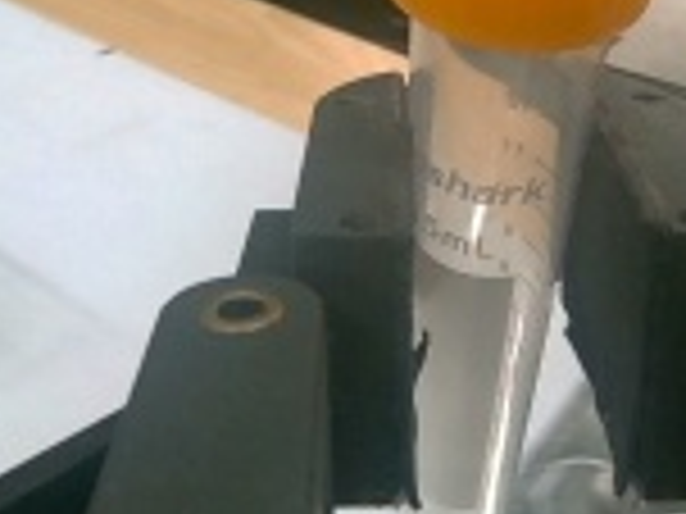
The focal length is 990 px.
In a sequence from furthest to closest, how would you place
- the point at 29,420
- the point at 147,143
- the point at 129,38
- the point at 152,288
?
1. the point at 129,38
2. the point at 147,143
3. the point at 152,288
4. the point at 29,420

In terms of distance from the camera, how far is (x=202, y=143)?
40.8 cm

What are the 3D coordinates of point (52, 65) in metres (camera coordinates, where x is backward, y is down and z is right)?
(-0.451, -0.087, -0.130)

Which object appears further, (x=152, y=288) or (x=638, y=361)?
(x=152, y=288)

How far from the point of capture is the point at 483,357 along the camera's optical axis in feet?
0.310

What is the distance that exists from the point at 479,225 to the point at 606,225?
0.012 metres

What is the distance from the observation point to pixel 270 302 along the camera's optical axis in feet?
0.240

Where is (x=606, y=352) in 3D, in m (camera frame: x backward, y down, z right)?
(-0.085, 0.008, 0.023)

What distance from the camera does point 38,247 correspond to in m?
0.363

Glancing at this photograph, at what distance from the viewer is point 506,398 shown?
0.329 ft

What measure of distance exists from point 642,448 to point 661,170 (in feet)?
0.075

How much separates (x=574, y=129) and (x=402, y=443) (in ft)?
0.097

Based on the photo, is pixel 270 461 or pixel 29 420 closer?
pixel 270 461

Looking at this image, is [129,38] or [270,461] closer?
[270,461]

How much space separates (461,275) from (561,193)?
0.038 feet

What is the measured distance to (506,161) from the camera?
0.239 feet

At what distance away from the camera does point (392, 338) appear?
78 mm

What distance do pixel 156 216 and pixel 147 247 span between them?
0.018m

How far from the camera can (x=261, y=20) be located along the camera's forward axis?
20.50 inches

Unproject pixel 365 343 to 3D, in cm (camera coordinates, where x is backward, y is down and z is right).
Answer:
(-7.8, 0.7, 0.2)

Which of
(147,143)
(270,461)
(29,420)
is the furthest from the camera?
(147,143)

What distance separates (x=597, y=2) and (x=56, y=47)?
17.09 inches

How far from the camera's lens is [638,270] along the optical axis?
76 mm
